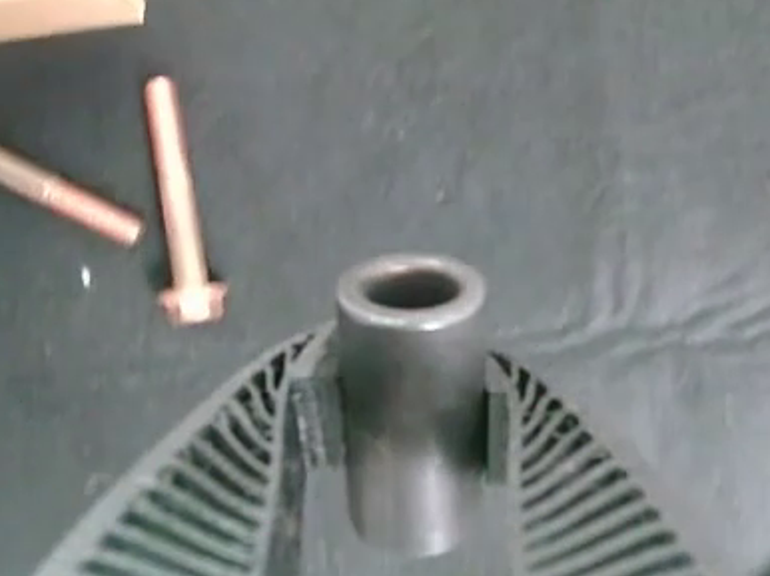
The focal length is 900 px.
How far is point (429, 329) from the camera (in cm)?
11.1
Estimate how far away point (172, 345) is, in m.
0.277
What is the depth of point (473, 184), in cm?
27.2
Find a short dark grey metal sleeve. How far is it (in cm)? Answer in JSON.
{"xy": [409, 341], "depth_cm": 11.2}
